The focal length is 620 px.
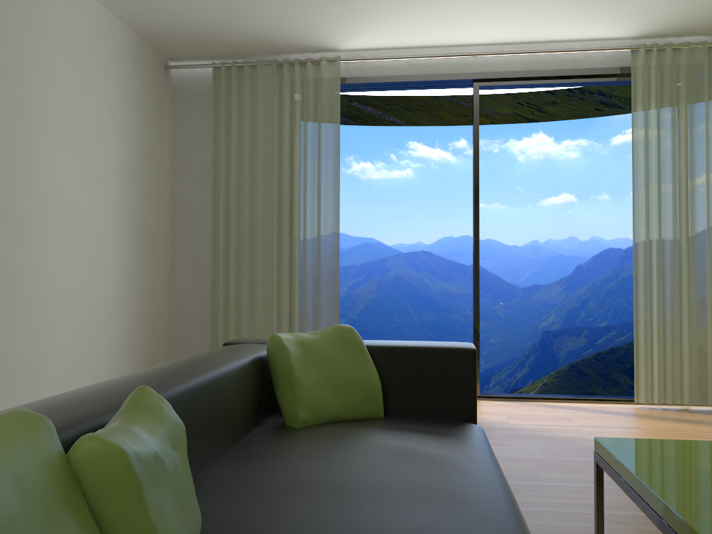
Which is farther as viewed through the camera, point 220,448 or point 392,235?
point 392,235

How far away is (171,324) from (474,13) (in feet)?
10.6

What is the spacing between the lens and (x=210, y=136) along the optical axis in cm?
495

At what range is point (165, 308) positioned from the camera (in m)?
4.87

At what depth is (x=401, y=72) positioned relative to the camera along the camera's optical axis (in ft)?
15.7

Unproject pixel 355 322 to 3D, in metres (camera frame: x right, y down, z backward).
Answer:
(-0.01, 0.98, -10.78)

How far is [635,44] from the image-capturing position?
4.53 m

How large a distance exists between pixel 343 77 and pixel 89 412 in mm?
4096

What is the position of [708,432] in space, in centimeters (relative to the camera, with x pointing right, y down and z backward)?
(207, 97, -363)

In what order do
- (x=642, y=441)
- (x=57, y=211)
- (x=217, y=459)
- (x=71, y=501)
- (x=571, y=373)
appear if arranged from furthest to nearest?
1. (x=571, y=373)
2. (x=57, y=211)
3. (x=642, y=441)
4. (x=217, y=459)
5. (x=71, y=501)

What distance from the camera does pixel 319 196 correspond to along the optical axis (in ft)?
15.4

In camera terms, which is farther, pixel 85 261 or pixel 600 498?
pixel 85 261

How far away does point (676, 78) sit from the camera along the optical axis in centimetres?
443

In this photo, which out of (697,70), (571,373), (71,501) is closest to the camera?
(71,501)

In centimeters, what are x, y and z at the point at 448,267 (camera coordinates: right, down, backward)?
(163, 1, -1082)

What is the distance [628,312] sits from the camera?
32.8 ft

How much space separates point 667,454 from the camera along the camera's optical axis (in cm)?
187

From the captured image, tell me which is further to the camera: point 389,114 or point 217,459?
point 389,114

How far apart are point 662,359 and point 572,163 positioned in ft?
21.9

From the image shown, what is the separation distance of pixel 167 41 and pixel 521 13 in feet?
8.24

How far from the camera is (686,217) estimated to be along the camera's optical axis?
4.35 meters

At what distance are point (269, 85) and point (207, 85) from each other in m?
0.56

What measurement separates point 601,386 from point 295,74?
7852mm
